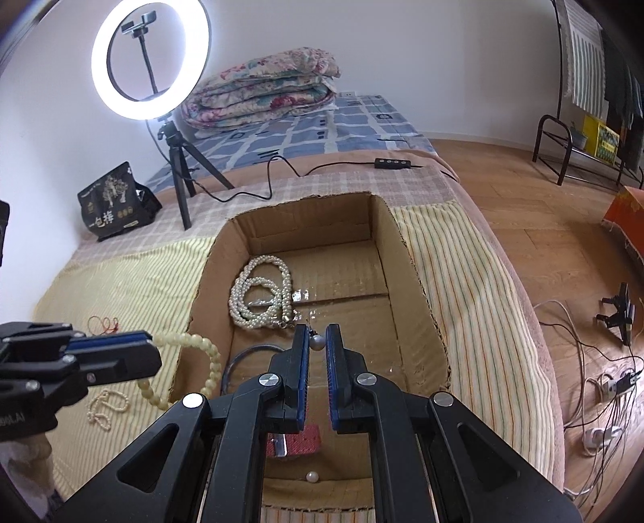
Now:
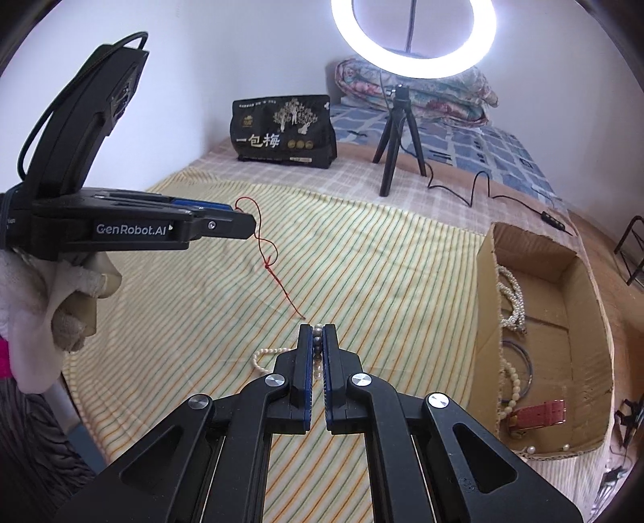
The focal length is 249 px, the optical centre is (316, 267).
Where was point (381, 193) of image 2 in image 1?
[184, 228]
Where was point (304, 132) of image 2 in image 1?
[124, 200]
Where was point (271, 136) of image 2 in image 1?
[106, 213]
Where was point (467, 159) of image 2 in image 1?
[300, 144]
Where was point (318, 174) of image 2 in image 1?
[143, 232]
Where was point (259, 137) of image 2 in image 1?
[100, 218]
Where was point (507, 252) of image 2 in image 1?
[273, 236]
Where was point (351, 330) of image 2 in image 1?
hidden
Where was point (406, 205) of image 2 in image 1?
[195, 231]
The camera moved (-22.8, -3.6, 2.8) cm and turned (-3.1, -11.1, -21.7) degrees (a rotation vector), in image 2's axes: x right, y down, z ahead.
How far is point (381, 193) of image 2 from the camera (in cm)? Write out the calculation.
Same point in image 1: (184, 228)
Lens distortion: too large to triangulate
Depth ≈ 40.5 cm
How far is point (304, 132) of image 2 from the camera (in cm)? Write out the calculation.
Same point in image 1: (124, 200)
Lens distortion: too large to triangulate
Depth ≈ 44.0 cm
